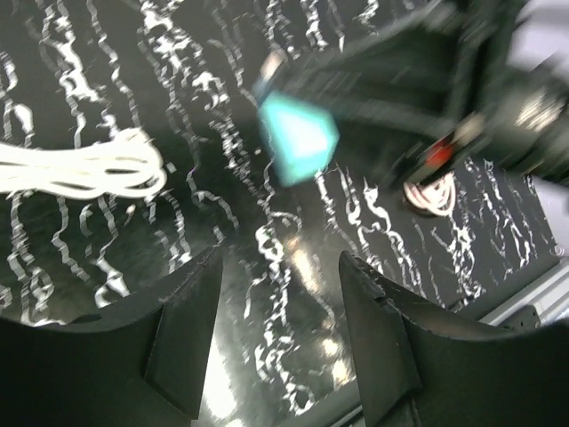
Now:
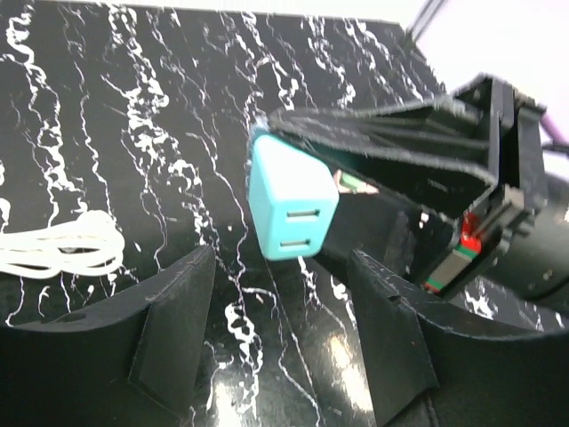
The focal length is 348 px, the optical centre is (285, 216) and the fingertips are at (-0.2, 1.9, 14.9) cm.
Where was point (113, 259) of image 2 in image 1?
[150, 179]
